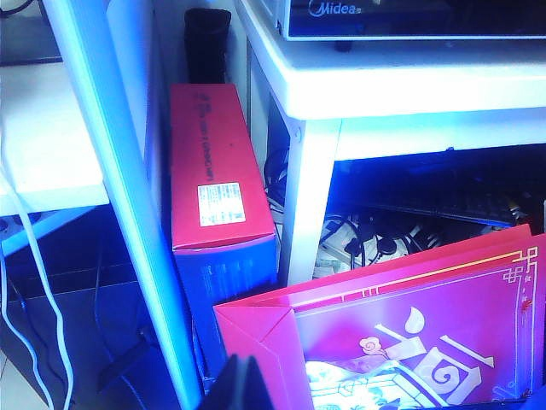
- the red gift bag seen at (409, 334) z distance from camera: 0.489 meters
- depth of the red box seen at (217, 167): 0.493 meters
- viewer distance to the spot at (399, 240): 0.732 meters
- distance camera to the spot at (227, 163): 0.500 meters
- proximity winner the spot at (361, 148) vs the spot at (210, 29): the spot at (361, 148)
